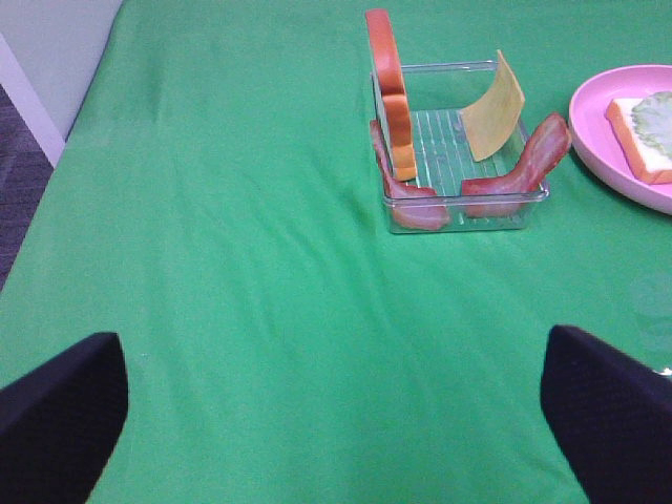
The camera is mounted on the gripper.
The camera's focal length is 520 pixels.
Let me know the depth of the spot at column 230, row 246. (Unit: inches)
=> It's 18.1 in away.
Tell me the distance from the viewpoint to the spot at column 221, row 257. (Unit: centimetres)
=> The camera is 45.2 cm from the spot at column 221, row 257.
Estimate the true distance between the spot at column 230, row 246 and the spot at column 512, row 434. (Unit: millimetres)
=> Close to 268 mm.
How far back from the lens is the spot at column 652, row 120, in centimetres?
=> Estimated at 49.8 cm.
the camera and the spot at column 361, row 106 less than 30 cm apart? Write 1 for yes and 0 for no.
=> 0
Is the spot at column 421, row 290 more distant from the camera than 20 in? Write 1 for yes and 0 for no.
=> 0
